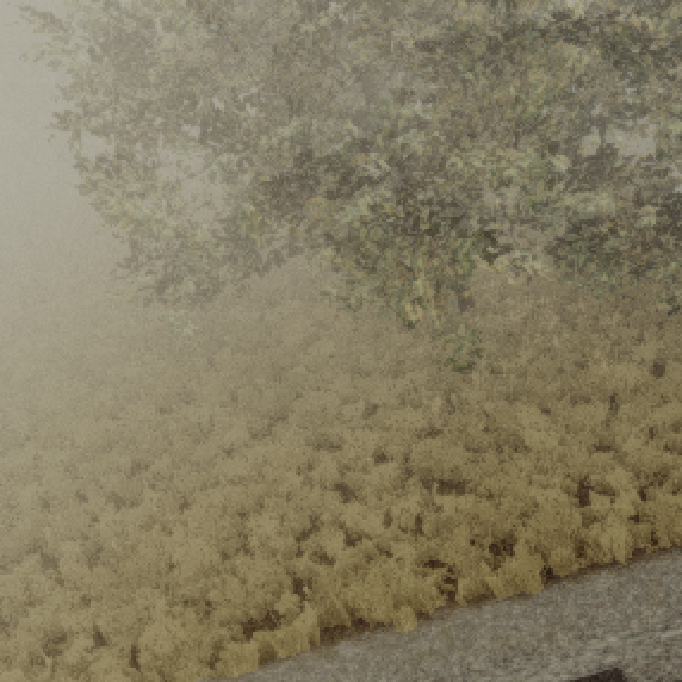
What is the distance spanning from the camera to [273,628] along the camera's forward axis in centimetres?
995

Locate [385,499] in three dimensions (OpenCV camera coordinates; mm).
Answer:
(647, 2464, 11523)

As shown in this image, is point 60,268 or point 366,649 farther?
point 60,268

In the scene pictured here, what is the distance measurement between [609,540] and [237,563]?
4999 millimetres

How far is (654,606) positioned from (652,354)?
585cm

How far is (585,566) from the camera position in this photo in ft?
31.5

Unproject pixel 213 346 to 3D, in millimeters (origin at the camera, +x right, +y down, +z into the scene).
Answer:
(-3041, 216, 17843)

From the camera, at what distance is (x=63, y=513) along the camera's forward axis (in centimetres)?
1307

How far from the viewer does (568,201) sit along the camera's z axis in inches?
551

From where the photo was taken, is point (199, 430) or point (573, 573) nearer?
point (573, 573)

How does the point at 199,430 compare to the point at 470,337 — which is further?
the point at 199,430

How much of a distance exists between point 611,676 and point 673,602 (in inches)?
55.9

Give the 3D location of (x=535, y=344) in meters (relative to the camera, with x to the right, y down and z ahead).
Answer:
(3.49, 0.14, 14.14)

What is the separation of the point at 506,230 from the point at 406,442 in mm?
4149

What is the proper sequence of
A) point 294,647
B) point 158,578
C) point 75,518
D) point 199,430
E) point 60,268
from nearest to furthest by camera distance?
point 294,647 → point 158,578 → point 75,518 → point 199,430 → point 60,268

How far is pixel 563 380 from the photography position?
43.9 ft

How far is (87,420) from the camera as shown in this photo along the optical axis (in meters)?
15.5

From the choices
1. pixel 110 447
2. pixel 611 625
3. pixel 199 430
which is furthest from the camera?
pixel 110 447

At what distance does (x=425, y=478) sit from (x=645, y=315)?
5579mm

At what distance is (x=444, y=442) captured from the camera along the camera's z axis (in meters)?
12.4

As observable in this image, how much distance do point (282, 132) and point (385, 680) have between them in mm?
8437

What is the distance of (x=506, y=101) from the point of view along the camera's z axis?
9984 mm

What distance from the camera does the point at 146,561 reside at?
11.1 m
